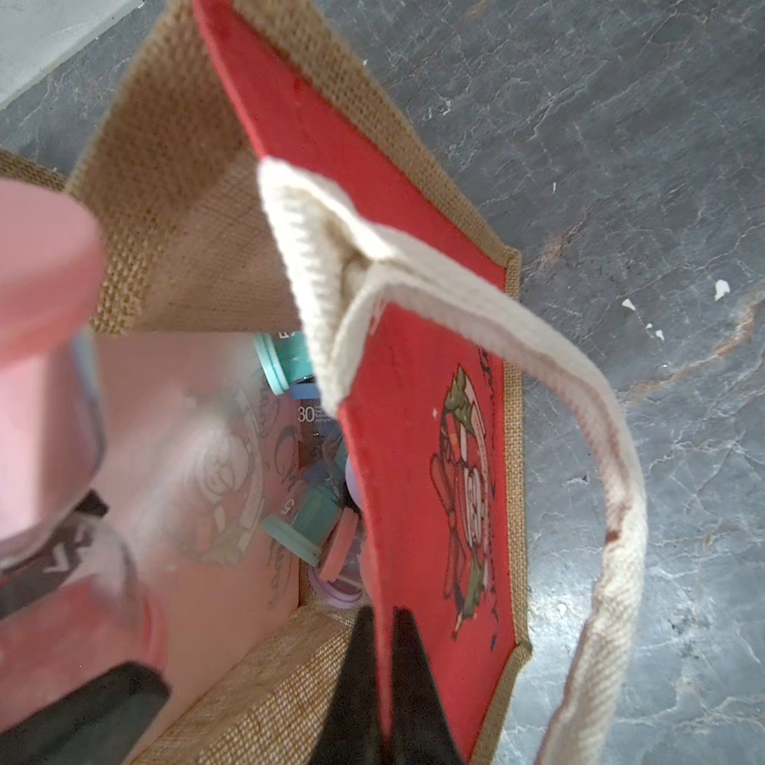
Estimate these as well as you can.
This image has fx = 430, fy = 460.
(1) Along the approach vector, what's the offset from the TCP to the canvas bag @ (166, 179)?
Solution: Around 42 mm.
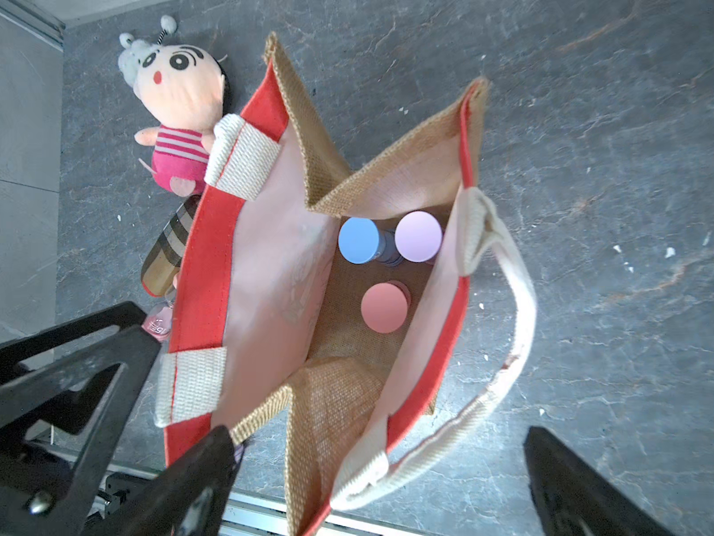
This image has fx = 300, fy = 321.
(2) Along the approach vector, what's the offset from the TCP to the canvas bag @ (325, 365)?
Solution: Around 105 mm.
